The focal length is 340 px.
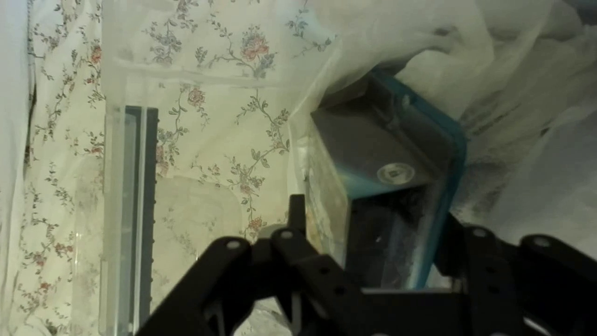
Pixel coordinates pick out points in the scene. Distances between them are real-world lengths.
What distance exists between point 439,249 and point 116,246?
0.151 m

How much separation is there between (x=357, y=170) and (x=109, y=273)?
134 millimetres

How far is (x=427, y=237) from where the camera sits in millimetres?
142

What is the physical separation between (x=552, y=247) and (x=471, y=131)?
0.058 m

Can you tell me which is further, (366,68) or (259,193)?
(259,193)

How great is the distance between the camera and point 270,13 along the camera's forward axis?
37.7cm

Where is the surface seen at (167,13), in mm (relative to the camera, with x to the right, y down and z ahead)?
(-182, -214, 465)

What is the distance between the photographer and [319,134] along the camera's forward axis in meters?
0.176

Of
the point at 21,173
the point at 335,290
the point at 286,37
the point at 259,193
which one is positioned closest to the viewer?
the point at 335,290

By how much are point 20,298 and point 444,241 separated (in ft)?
3.331

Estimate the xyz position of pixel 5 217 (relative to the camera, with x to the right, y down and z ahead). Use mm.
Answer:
(-696, 111, 807)

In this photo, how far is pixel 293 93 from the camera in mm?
377

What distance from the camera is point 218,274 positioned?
0.101 m

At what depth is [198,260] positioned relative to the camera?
0.355 ft

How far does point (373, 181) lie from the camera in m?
0.137

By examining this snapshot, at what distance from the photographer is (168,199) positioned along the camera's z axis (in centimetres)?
51.9

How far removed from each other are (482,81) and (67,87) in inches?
28.24

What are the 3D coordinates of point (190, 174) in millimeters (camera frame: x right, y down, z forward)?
(-158, 6, 485)

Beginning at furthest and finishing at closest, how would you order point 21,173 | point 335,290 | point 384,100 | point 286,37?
point 21,173 > point 286,37 > point 384,100 > point 335,290

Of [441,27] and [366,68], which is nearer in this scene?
[441,27]

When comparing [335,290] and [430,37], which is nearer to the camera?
[335,290]

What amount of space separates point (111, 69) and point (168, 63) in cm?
14.5

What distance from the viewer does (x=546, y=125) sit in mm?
144
